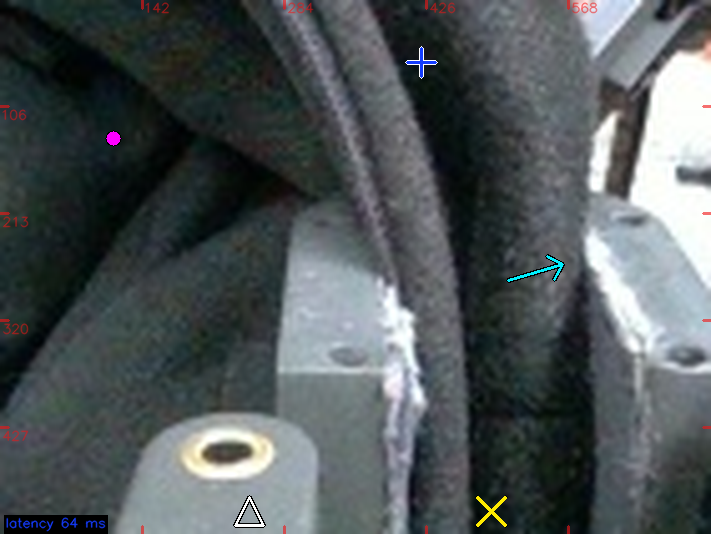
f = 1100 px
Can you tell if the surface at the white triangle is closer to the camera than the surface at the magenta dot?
yes
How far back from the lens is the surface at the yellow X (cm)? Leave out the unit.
8.6
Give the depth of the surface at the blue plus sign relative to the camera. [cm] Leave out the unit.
9.1
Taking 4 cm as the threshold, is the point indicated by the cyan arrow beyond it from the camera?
yes
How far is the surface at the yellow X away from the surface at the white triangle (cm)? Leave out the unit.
2.7
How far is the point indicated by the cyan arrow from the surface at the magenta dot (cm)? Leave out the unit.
7.1
